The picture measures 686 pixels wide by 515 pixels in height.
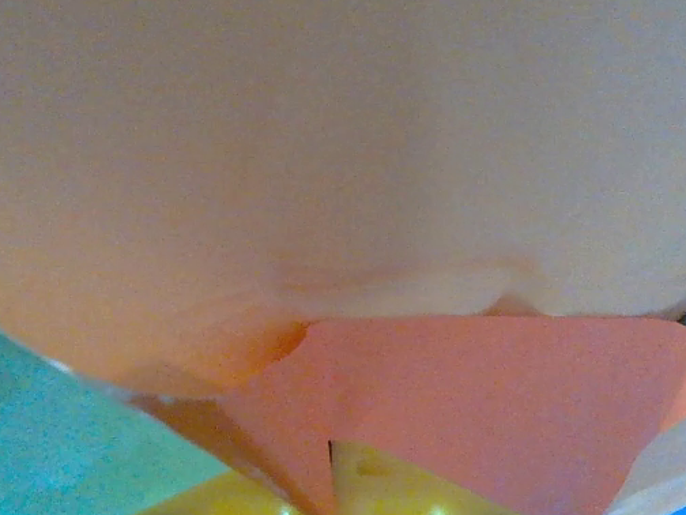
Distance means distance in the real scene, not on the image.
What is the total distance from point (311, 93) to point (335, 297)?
1.65 inches

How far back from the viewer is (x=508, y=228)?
0.399 feet

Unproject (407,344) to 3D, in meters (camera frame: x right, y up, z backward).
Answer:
(0.015, -0.020, -0.127)

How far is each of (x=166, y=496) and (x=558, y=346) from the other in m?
0.12

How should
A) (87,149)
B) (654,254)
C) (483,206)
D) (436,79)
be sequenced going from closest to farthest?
1. (87,149)
2. (436,79)
3. (483,206)
4. (654,254)

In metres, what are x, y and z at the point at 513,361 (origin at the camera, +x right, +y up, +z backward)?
(0.049, -0.030, -0.156)

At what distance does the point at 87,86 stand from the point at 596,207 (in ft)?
0.40

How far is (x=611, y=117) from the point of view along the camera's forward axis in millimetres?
118

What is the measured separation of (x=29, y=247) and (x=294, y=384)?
5.8 centimetres

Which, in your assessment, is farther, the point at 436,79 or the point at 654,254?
the point at 654,254

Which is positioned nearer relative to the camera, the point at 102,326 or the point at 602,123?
the point at 102,326

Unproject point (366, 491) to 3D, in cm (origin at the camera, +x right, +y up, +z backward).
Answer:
(0.3, -3.2, -7.2)

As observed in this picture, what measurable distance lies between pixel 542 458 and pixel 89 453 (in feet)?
0.48

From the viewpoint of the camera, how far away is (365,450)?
0.09 metres

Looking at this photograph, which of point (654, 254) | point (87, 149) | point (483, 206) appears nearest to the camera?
point (87, 149)

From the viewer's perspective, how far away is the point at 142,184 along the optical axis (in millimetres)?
70

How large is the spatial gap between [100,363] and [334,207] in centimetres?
4.5

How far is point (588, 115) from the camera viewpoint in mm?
113

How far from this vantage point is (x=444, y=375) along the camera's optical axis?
5.51 inches

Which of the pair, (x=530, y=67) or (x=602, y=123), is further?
(x=602, y=123)

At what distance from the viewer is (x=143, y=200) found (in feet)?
0.23

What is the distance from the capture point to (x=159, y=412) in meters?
0.10

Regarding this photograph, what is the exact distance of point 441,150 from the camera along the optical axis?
0.10m
